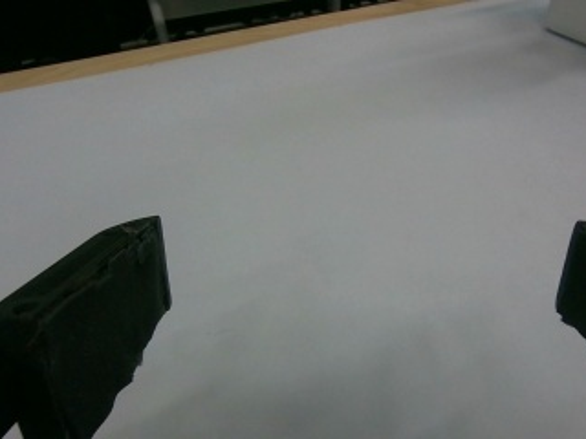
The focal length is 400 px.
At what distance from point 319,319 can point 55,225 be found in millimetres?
154

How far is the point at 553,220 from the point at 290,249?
0.145 meters

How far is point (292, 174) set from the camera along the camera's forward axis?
0.809 ft

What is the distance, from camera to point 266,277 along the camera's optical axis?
19.2cm

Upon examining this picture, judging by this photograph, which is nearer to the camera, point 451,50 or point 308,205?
point 308,205

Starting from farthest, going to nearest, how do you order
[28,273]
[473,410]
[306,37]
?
1. [306,37]
2. [28,273]
3. [473,410]

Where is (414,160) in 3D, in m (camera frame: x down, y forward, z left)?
(-0.038, 0.252, -0.079)

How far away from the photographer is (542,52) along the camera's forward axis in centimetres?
36.2

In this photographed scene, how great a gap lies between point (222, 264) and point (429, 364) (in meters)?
0.106

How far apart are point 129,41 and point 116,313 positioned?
2105 millimetres

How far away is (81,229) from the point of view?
22.2 cm

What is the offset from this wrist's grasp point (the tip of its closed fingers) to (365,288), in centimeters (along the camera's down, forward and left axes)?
(2.4, 7.1, -1.5)

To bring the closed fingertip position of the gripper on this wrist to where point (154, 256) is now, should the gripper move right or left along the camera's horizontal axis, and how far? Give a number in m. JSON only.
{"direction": "left", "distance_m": 0.047}

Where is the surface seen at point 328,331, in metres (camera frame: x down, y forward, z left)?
(0.048, 0.169, -0.016)

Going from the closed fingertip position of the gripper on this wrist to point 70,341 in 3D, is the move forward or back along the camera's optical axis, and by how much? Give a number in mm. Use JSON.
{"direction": "back", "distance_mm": 51}

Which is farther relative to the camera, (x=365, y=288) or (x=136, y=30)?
(x=136, y=30)

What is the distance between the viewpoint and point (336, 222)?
21.5 centimetres

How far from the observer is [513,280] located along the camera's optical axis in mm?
181

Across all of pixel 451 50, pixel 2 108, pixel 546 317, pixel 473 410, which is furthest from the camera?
pixel 451 50

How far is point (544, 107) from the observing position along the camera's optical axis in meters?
0.291

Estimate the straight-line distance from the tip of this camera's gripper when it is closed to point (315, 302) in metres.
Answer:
0.074

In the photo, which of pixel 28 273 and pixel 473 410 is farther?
pixel 28 273

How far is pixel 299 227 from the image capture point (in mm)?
214

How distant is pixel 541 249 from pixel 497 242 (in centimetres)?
2.2

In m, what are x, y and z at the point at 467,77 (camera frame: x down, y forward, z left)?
(-0.122, 0.330, -0.151)

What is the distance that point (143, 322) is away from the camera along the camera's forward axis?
3.12 inches

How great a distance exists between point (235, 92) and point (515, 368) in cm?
27.4
